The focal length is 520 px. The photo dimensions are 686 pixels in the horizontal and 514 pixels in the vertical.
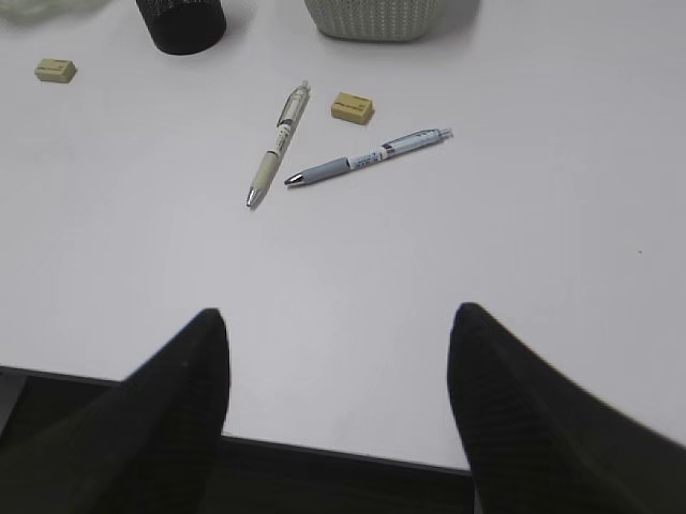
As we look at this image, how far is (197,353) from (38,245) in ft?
1.25

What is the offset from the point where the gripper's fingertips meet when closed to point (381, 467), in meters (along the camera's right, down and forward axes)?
(0.022, 0.110, 0.190)

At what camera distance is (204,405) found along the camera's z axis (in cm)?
10.2

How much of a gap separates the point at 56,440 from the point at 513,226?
0.35 meters

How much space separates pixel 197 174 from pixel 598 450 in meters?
0.41

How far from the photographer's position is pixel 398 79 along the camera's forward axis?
48.1 centimetres

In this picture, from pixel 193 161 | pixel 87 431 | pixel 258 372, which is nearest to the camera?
pixel 87 431

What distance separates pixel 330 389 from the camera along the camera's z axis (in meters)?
0.33

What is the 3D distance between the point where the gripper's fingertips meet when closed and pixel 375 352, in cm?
22.5

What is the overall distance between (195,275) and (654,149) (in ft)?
1.19

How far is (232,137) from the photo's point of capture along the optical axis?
460mm

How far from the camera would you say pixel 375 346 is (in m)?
0.34

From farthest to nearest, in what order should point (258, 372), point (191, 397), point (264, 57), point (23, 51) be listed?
point (23, 51) → point (264, 57) → point (258, 372) → point (191, 397)

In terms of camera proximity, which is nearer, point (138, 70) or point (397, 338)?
point (397, 338)

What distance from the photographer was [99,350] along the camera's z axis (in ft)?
1.18

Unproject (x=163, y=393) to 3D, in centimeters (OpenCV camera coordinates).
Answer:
(-2.9, 2.5, 8.4)

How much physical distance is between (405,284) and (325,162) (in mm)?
132

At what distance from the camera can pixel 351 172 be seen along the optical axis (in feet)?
1.40

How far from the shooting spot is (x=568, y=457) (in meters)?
0.07

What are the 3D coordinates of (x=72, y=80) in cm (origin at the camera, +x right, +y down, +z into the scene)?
(-26.8, -15.4, 52.2)

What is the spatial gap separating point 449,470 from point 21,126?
1.543 ft

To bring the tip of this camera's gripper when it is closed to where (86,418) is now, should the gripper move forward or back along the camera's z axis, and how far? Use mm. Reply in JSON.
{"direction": "back", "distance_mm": 44}

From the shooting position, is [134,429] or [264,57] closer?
[134,429]

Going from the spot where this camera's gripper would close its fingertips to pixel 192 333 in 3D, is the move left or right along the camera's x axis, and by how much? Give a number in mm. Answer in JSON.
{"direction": "left", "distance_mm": 29}

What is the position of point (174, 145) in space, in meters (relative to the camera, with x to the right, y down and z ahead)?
(-0.149, -0.080, 0.460)

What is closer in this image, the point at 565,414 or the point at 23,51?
the point at 565,414

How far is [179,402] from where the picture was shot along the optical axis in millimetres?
89
